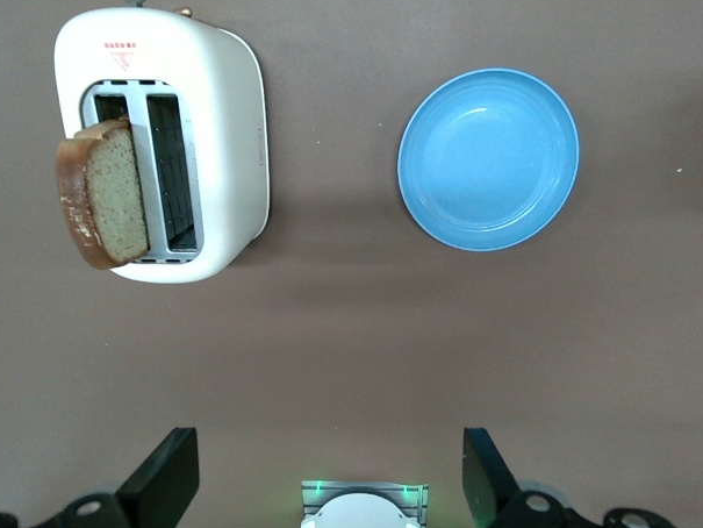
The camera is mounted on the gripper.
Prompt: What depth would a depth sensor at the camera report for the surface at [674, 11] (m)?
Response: 0.453 metres

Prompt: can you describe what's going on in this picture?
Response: a camera looks down at a plain brownish surface with a white toaster on the left and a blue plate on the right. a piece of bread is sticking out of one of the toaster's slots. dark gripper parts show along the bottom edge, with a pale rounded piece between them.

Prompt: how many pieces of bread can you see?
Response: there's just one piece of bread.

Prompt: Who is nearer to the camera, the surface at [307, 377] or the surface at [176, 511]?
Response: the surface at [176, 511]

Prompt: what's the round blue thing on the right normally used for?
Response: it's a plate, normally used for serving or holding food.

